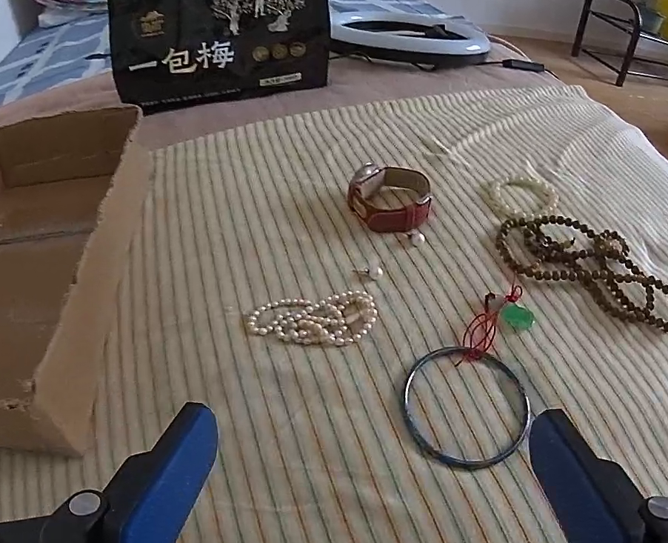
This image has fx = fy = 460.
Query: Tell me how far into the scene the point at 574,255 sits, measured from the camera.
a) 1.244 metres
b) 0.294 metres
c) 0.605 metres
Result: b)
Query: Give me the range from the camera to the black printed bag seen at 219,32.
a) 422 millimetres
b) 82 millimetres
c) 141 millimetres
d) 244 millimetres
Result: a)
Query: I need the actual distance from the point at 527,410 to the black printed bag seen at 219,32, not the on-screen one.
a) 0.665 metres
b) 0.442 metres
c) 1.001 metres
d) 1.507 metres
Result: b)
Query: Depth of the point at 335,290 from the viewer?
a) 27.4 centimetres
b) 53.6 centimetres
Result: a)
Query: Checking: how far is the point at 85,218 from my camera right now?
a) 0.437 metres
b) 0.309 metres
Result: b)
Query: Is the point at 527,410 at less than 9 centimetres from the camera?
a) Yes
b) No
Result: b)
